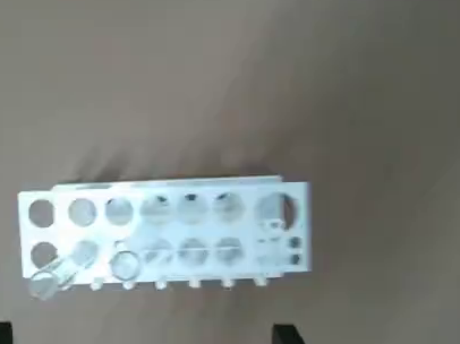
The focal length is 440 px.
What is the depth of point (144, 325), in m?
0.445
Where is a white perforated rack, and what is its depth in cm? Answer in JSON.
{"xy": [163, 231], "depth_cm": 34.1}
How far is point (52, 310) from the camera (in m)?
0.448
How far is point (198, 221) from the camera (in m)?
0.340
